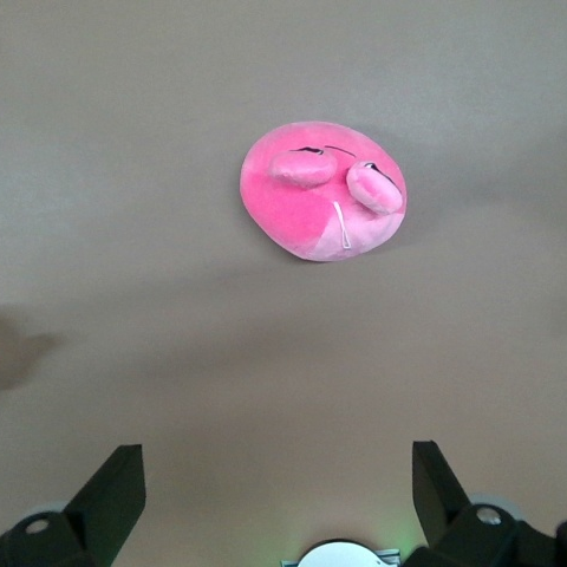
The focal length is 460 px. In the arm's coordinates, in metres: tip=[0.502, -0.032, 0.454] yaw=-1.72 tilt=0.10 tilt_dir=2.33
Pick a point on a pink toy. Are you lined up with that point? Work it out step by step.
Pink toy: at (323, 189)
Where the gripper would land: (318, 262)
Offset right in the image ≈ 0.009 m
Offset up in the image ≈ 0.095 m
Image right, in the arm's axes = (cos(yaw), sin(yaw)) = (cos(-1.72), sin(-1.72)) = (-0.149, -0.989)
Image up, in the arm's axes = (-sin(yaw), cos(yaw)) = (0.989, -0.149)
Move = offset right × image right + offset up × image up = 0.009 × (-0.149, -0.989) + 0.095 × (0.989, -0.149) = (0.093, -0.023) m
Goal = tip + move = (0.502, -0.032) + (0.093, -0.023) = (0.595, -0.055) m
Distance to move = √(0.093² + (-0.023)²) = 0.096 m
Lined up (within 0.02 m)? 0.096 ≥ 0.02, so no
